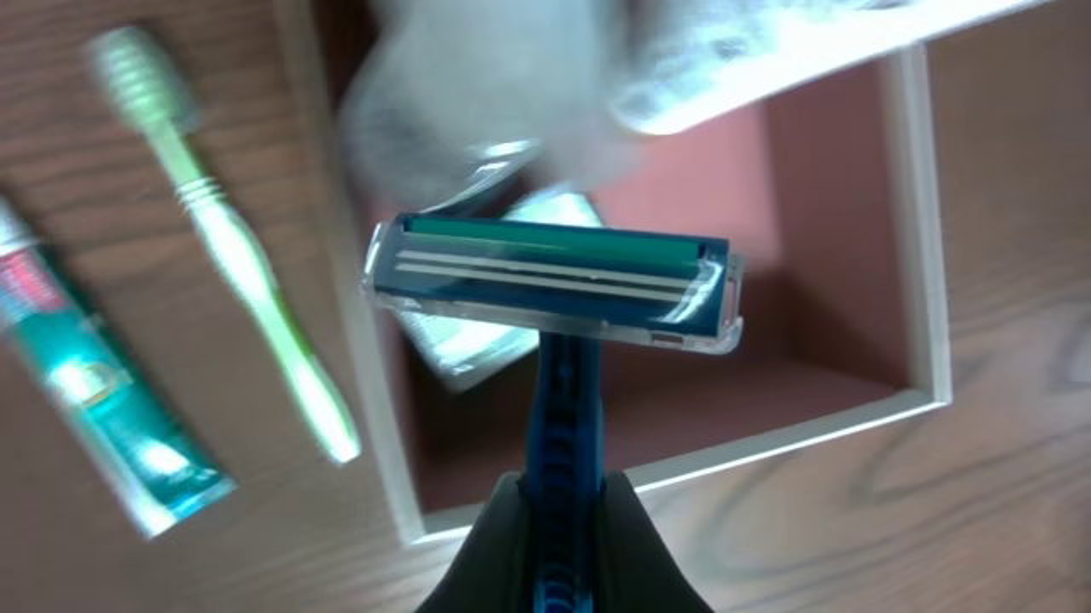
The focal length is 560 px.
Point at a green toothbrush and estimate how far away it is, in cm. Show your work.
Position in the image: (133, 68)
Edges: (111, 32), (358, 443)
Apparent size = sqrt((358 - 111)**2 + (443 - 32)**2) = 480 px
Physical size ~ 19.1 cm
Depth = focal length * physical size / apparent size = 560 * 19.1 / 480 = 22.3 cm
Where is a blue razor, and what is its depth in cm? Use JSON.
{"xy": [588, 283], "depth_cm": 7.9}
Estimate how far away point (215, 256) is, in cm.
23.2
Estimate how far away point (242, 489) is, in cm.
24.4
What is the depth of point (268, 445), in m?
0.244
